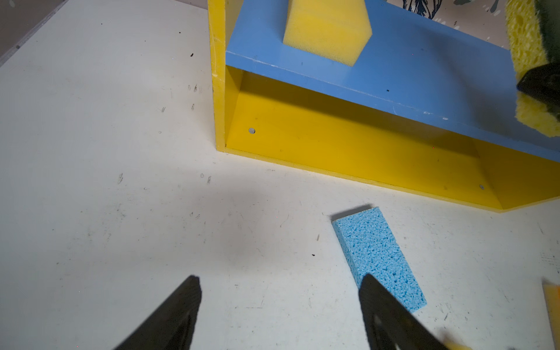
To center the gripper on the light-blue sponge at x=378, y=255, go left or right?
right

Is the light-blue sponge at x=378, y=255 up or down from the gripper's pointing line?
Go down.

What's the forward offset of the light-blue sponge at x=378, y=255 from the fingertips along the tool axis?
Around 0.116 metres to go.

